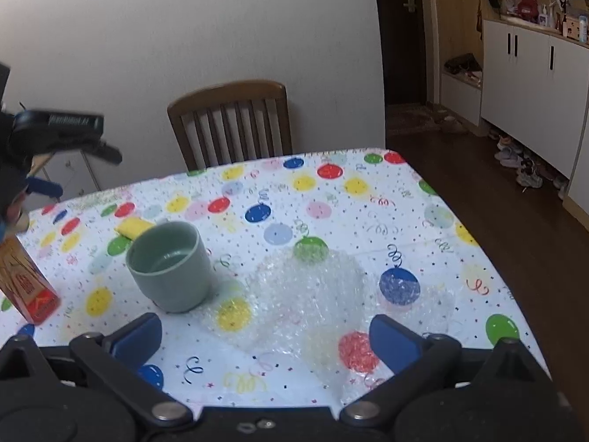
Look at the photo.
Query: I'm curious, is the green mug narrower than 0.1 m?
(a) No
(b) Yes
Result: b
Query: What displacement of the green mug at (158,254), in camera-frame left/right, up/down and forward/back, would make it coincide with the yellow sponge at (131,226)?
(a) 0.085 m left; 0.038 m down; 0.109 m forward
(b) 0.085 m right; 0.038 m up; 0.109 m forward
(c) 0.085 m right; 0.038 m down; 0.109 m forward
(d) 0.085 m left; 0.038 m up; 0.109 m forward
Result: d
